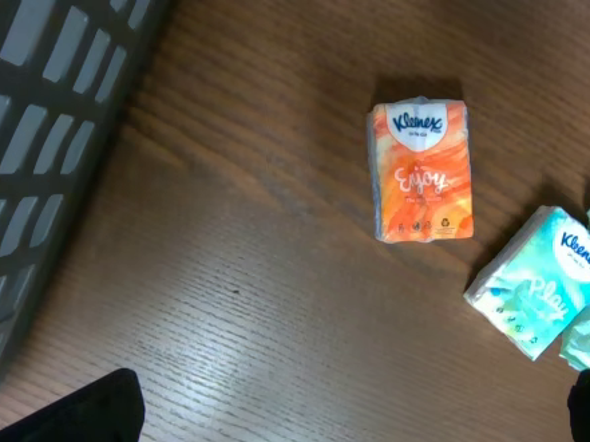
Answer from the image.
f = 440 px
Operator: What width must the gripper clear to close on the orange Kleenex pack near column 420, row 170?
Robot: Approximately 5.4 cm.
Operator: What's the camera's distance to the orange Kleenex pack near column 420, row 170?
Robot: It's roughly 23.2 cm from the lens.
